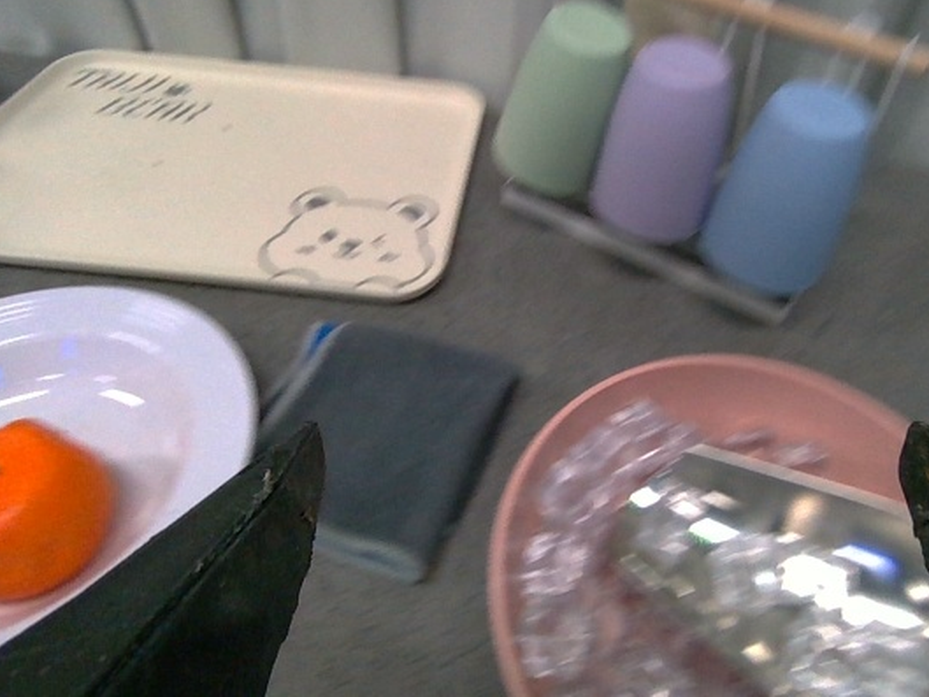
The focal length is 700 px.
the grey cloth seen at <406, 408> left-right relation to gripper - Left
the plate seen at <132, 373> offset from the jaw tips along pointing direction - 23.6 centimetres
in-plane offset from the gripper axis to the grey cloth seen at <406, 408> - 8.2 centimetres left and 17.7 centimetres down
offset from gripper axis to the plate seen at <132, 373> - 23.8 centimetres left and 16.9 centimetres down
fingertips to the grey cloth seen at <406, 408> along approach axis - 21.8 centimetres
